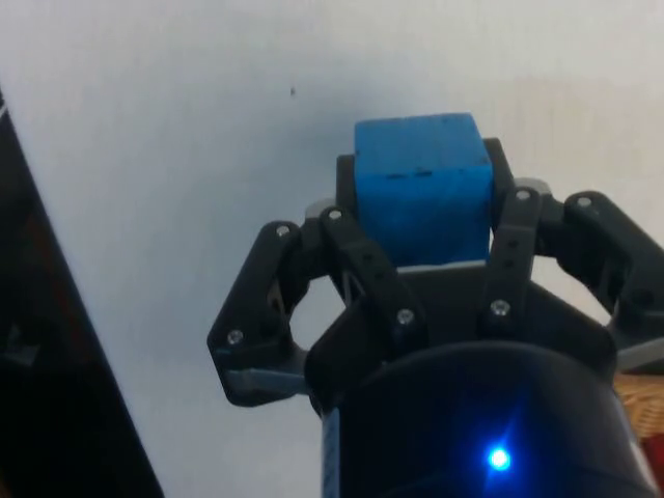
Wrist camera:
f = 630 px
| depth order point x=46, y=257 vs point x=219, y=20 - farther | point x=46, y=257 |
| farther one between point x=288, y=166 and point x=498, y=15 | point x=288, y=166 |
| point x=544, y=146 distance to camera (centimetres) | 35 |
